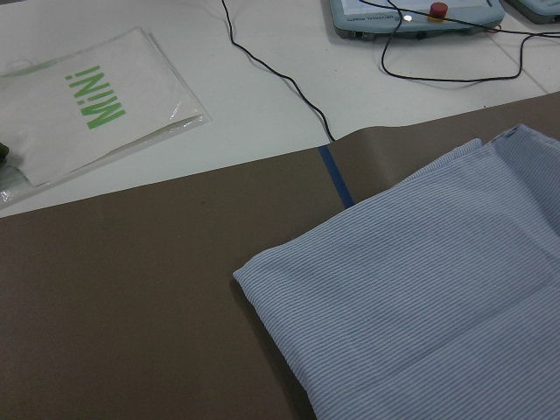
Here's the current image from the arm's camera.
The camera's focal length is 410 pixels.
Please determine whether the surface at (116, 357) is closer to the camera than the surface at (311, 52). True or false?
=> True
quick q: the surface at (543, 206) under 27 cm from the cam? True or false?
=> False
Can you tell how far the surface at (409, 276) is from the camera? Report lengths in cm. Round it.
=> 34
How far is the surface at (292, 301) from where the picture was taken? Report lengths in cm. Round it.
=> 32
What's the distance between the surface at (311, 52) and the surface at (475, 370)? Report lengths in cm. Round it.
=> 58
